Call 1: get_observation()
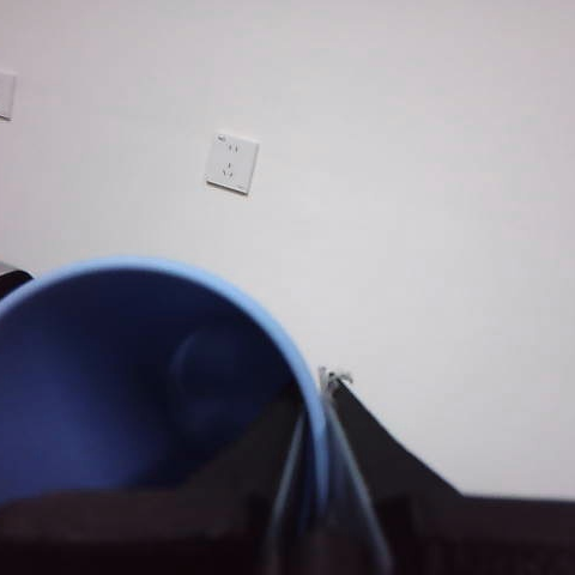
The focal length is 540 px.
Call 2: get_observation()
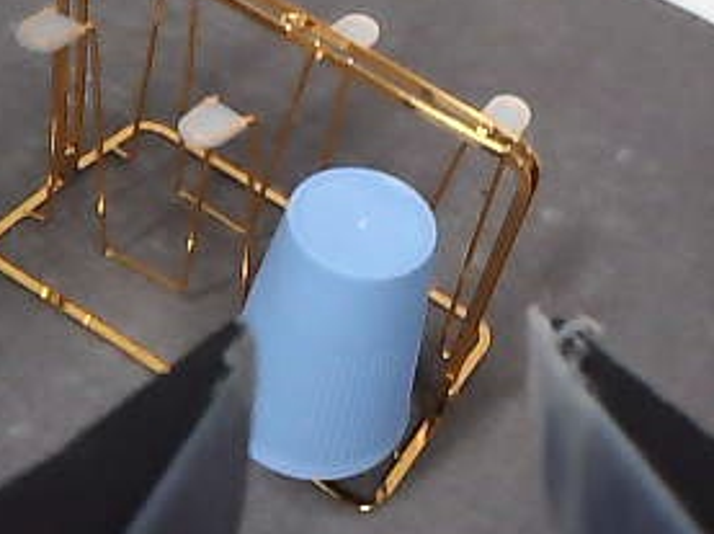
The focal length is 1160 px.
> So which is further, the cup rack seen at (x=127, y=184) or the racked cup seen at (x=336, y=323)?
It's the cup rack.
